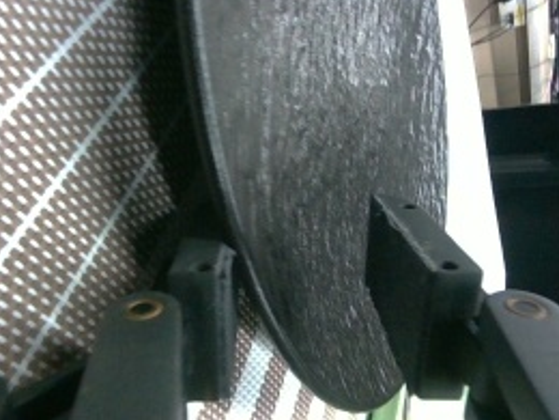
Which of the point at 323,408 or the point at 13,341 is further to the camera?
the point at 323,408

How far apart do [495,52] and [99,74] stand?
185.6 centimetres

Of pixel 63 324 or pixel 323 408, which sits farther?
pixel 323 408

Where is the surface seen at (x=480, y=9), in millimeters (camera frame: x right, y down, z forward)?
(683, -680, 1580)

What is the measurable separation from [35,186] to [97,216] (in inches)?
0.49

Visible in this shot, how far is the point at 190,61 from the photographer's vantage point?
0.066 meters

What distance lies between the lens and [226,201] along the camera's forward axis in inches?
2.90

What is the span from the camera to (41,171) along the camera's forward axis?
0.226 feet

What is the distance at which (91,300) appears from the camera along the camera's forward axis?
0.248ft

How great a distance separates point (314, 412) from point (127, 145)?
11.1 cm

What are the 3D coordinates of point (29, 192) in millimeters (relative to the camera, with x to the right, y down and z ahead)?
(-37, -3, 67)

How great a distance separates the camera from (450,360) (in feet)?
0.256

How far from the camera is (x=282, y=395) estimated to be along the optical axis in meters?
0.134

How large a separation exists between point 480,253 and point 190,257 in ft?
1.743

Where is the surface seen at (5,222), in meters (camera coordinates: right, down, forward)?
(-0.039, 0.002, 0.064)

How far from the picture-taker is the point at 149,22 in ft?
0.290

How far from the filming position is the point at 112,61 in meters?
0.081

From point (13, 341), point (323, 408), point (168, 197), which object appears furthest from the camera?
point (323, 408)

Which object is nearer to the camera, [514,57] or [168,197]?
[168,197]

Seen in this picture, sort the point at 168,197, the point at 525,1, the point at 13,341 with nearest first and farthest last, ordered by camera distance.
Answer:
the point at 13,341 < the point at 168,197 < the point at 525,1

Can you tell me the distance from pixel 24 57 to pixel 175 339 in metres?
0.046

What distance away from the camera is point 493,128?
144.7 centimetres

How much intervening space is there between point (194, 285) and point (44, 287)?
2.3 centimetres
